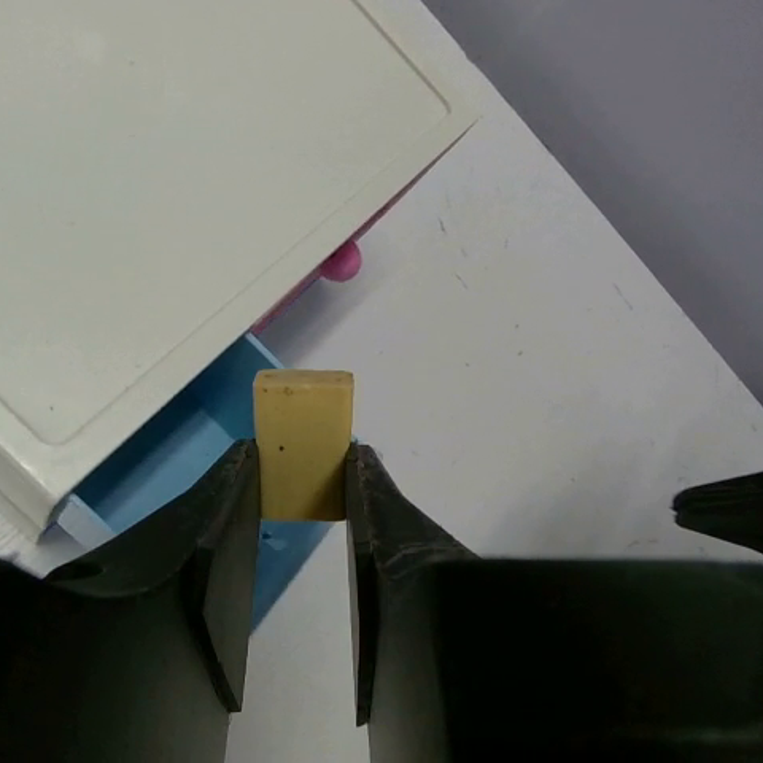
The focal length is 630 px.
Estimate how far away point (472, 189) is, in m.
0.493
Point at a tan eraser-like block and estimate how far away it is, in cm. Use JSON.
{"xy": [301, 406], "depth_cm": 13.8}
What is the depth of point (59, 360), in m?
0.165
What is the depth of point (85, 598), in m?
0.043
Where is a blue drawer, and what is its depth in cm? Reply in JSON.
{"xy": [174, 449], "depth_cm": 24.6}
